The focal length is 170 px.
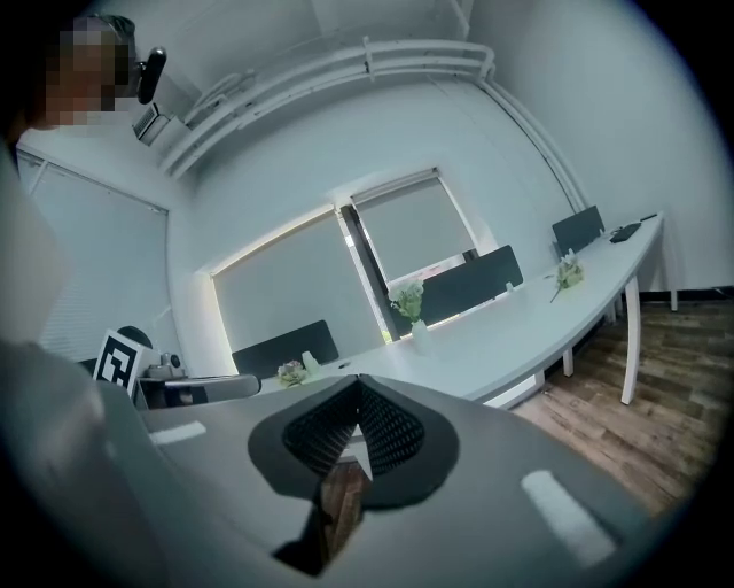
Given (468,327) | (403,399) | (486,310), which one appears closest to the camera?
(403,399)

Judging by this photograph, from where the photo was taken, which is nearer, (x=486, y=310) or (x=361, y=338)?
(x=486, y=310)

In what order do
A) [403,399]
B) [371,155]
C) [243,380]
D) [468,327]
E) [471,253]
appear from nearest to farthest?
1. [403,399]
2. [243,380]
3. [468,327]
4. [371,155]
5. [471,253]

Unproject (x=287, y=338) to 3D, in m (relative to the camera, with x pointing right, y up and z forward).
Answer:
(-0.458, -0.285, 0.981)

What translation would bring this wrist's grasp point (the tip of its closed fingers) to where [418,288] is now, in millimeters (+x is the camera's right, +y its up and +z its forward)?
(205, 61, 504)

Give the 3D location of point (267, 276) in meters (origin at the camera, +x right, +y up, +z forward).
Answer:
(-0.717, 0.112, 1.210)

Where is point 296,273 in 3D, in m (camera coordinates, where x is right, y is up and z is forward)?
(-0.471, 0.121, 1.179)

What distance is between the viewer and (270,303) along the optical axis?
47.06 inches

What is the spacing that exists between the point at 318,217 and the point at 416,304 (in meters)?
0.974

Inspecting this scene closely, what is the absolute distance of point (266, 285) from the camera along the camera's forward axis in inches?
47.52

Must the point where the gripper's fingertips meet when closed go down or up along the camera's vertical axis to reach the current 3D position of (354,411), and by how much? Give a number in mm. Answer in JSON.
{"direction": "down", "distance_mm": 23}

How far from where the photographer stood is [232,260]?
4.115 feet

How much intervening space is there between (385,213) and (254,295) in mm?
1172

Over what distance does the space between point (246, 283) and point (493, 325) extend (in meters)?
1.588

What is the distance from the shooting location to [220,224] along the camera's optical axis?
45.22 inches

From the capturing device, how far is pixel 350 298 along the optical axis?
1122 millimetres

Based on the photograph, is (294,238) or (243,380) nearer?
(243,380)

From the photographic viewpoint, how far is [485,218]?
911 millimetres

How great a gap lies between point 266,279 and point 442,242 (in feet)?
4.275

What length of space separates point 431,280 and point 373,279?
0.456 metres

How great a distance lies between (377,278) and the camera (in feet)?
4.005

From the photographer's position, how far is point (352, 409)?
0.311 feet

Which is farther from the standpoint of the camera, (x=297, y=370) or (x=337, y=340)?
(x=337, y=340)

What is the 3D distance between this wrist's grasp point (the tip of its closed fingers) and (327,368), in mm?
869

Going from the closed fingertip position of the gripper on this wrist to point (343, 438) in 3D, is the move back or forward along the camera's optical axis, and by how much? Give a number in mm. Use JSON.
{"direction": "back", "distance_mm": 22}

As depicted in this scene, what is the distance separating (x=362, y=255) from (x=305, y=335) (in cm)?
67.3

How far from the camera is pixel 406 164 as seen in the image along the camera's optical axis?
1.022m
